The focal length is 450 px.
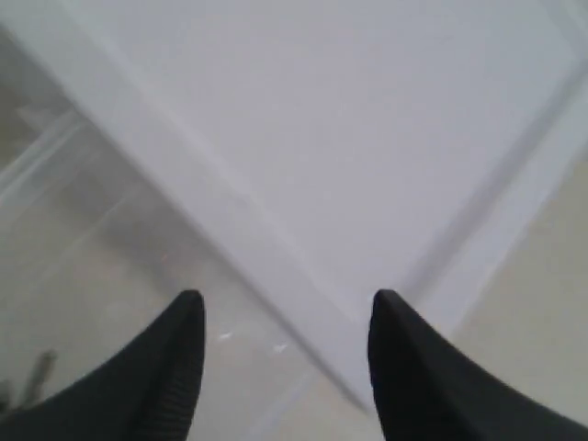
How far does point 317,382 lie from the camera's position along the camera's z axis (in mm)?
411

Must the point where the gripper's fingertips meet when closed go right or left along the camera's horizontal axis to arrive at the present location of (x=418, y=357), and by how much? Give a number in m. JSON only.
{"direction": "right", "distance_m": 0.024}

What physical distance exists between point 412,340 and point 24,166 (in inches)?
12.79

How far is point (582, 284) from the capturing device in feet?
1.57

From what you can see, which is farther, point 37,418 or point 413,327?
point 413,327

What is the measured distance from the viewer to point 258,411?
0.39 metres

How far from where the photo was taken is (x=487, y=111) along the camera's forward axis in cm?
36.4

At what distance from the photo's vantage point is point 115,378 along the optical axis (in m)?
0.08

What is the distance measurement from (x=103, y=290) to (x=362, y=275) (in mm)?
188

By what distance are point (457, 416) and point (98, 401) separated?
0.05m

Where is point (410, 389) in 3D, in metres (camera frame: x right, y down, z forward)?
(0.023, 0.037, 0.090)

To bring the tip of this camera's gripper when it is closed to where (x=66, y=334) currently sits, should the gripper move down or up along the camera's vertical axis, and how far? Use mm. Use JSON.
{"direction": "down", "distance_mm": 60}

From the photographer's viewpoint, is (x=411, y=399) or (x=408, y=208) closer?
(x=411, y=399)

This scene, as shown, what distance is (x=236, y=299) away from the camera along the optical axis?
1.252 feet

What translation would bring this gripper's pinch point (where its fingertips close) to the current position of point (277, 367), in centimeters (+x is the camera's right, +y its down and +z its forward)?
(-1.2, 11.4, 27.9)

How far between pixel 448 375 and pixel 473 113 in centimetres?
31.9

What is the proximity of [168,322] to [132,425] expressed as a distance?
0.03 meters

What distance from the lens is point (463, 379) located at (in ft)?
0.26

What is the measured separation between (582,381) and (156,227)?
446 millimetres

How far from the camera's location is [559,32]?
40.6 cm

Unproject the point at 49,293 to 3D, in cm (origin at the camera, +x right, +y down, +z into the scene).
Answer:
(-16.5, 6.3, 31.0)

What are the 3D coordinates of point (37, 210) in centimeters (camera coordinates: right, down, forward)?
(-18.0, 0.7, 32.1)

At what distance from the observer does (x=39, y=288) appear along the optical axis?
0.31 metres

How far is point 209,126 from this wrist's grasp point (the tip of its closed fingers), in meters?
0.21

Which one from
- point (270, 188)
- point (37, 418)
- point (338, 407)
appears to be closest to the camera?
point (37, 418)

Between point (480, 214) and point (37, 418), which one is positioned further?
point (480, 214)

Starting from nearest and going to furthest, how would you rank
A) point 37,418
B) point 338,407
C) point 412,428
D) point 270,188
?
point 37,418 < point 412,428 < point 270,188 < point 338,407
